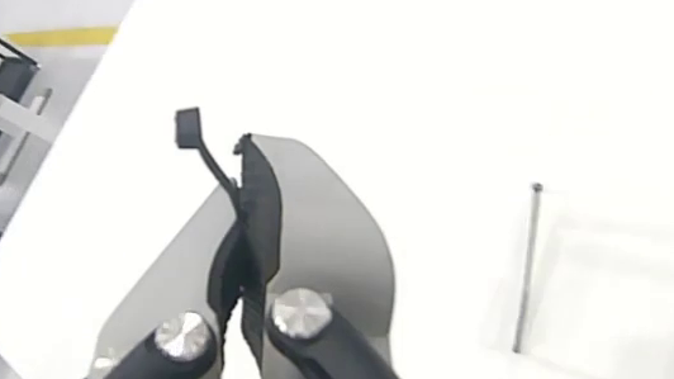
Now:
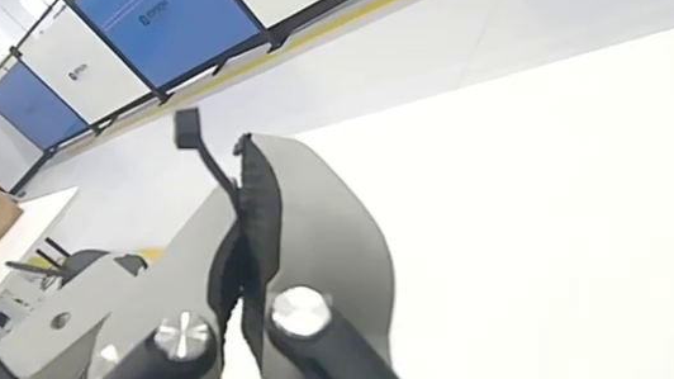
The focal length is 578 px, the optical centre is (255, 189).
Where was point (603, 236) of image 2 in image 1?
[373, 73]
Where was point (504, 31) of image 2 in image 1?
out of view
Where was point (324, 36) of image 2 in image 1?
out of view
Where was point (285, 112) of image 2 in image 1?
out of view
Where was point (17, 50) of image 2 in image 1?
out of view
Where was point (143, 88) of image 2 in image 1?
out of view
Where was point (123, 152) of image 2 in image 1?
out of view
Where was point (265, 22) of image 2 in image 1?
out of view
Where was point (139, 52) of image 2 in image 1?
out of view
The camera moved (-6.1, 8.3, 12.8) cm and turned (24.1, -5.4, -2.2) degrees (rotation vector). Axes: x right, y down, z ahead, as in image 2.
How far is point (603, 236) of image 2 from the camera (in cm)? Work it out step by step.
Same point in image 1: (373, 73)
Lens distortion: small
Corrected for the turn = (373, 73) rotated by (-24.1, 5.4, 2.2) degrees = (433, 326)
Disparity in x = 433 - 603 = -170 px
Pixels from centre = 433 - 255 = 178 px
Depth = (focal length × move right - pixels from centre × move ahead) / disparity = (578 × (-6.1) - 178 × 12.8) / (-170) = (-3525.8 - 2278.4) / (-170) = -5804.2 / (-170) = 34.1 cm
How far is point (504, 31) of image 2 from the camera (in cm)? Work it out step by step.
Same point in image 1: out of view, so can't triangulate
Depth ≈ 180.9 cm
